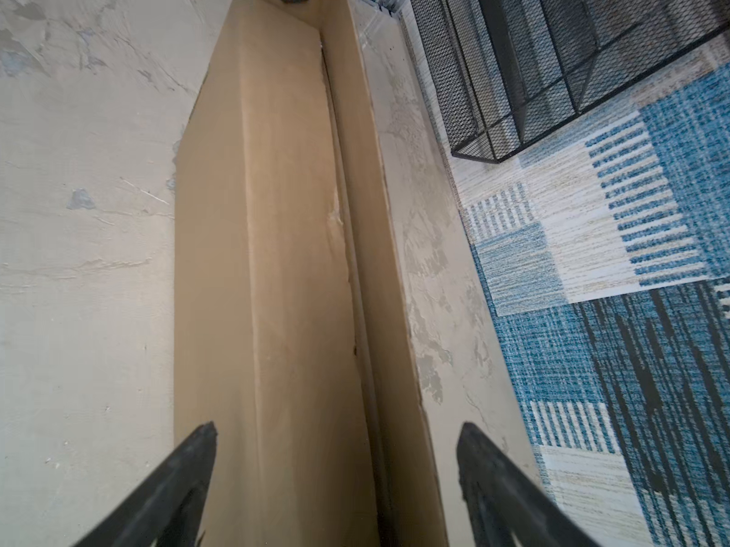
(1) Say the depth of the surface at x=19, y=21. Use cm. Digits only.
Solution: 21.4
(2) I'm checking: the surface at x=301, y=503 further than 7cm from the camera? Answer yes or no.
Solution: yes
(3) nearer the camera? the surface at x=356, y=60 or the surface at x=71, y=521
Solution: surface at x=356, y=60
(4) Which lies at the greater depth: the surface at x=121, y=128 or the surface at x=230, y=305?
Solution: surface at x=121, y=128
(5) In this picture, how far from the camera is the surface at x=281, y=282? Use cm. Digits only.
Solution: 12.4
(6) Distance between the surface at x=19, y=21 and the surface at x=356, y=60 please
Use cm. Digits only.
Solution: 28.9
